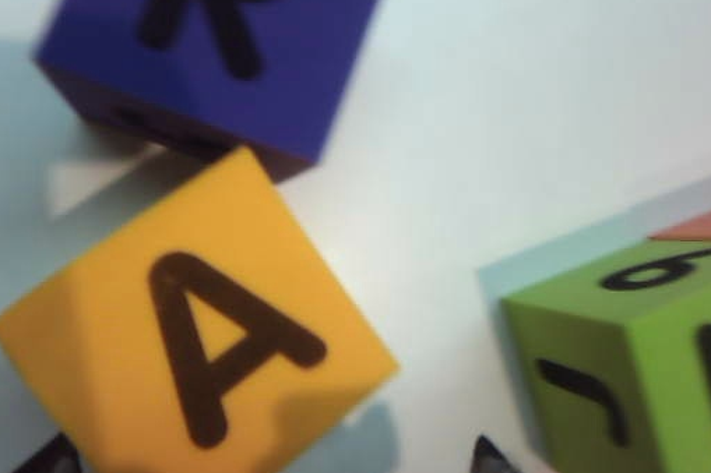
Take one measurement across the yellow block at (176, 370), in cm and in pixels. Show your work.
Real size ≈ 4.4 cm
Endpoints: (75, 442), (324, 266)
Apparent size = √((324 − 75)² + (442 − 266)²) = 305 px
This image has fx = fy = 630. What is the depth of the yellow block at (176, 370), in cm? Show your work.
Distance = focal length × real size / apparent size = 630 × 4.4 / 305 = 9.1 cm
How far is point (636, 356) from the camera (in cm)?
12.4
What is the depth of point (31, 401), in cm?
14.1
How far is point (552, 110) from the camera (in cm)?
17.6
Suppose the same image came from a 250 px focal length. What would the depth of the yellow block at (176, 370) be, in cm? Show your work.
Distance = focal length × real size / apparent size = 250 × 4.4 / 305 = 3.6 cm
